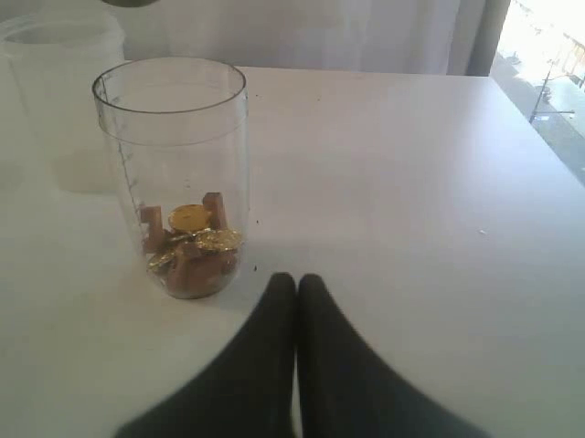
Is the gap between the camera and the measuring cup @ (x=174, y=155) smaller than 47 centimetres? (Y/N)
Y
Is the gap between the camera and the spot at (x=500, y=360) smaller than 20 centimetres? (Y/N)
N
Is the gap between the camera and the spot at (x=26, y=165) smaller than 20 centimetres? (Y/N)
N
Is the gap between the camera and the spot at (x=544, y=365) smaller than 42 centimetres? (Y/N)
Y
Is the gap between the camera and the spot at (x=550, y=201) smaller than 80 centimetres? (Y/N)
Y
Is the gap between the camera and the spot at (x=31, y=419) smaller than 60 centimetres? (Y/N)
Y
